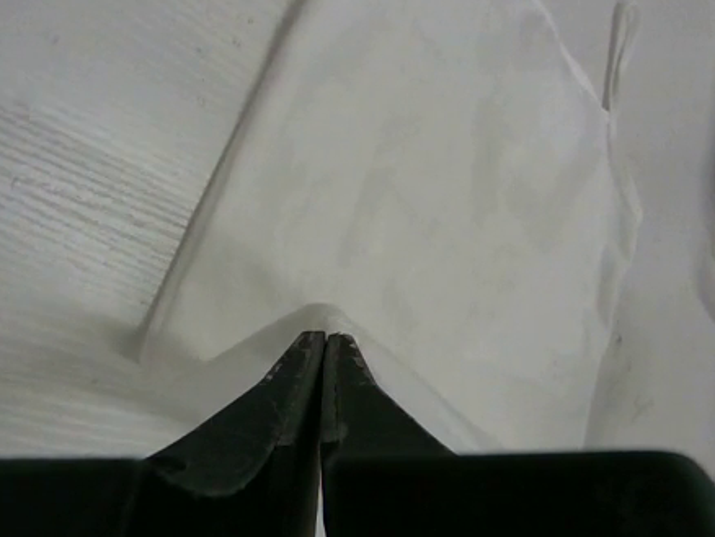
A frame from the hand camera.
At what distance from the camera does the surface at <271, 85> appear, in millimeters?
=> 229 millimeters.
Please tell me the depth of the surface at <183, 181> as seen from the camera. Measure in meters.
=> 0.204 meters.
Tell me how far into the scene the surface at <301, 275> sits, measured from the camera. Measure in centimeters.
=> 24.3 centimeters.
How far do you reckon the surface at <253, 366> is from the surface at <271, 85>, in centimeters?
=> 10.1 centimeters.
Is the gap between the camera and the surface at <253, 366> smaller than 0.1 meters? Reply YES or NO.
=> NO.
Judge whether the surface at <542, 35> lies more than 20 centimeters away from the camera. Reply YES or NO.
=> YES.
